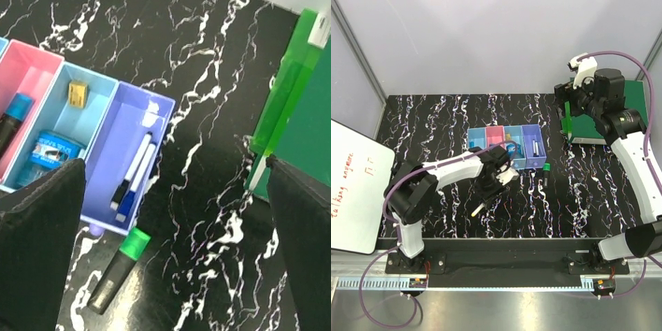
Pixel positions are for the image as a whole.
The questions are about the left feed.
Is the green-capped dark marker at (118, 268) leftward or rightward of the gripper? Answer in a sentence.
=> With the gripper as reference, the green-capped dark marker at (118, 268) sits to the left.
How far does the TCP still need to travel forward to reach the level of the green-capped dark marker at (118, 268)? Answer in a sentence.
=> The remaining forward travel before the fingers are even with the green-capped dark marker at (118, 268) is 6.5 centimeters.
